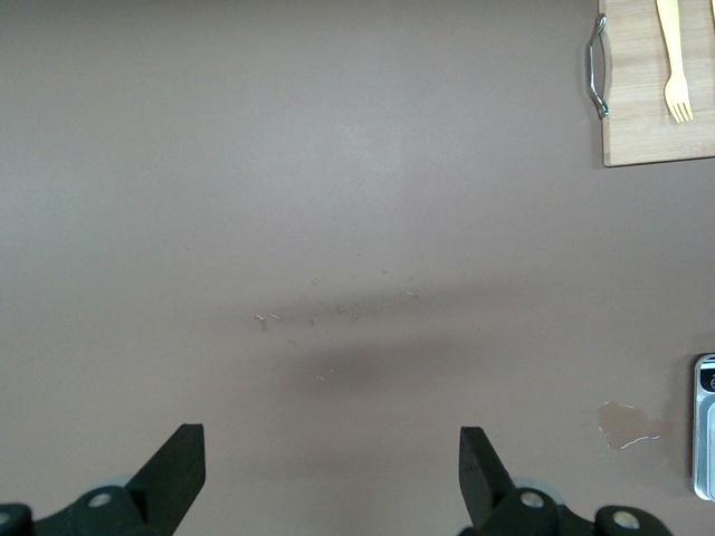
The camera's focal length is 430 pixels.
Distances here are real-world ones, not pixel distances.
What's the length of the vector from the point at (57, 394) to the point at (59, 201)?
27 cm.

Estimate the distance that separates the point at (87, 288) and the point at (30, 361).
14 cm.

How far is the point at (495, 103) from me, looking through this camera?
54 cm.

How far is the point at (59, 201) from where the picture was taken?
56 cm.

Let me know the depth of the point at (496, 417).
59 cm.

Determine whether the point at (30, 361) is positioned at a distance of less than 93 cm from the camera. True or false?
True.

